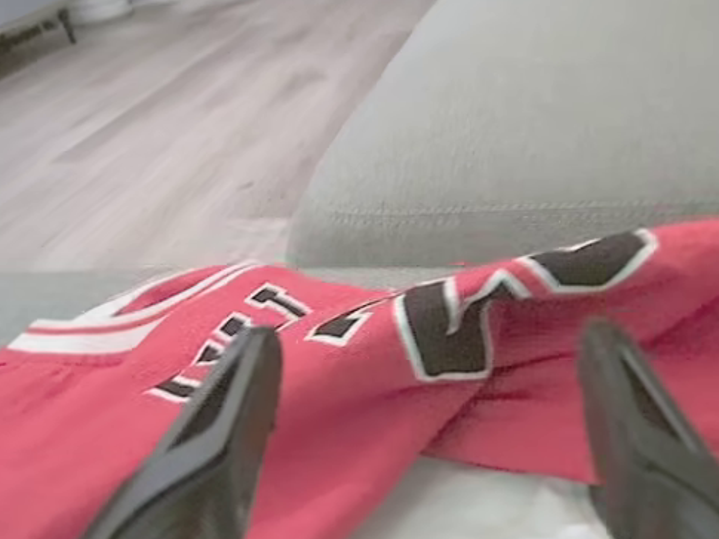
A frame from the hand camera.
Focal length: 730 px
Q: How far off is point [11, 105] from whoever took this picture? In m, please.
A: 2.32 m.
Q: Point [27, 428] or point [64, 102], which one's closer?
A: Point [27, 428].
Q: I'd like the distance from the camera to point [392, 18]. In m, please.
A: 2.45 m.
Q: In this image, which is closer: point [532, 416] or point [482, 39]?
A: Point [532, 416].
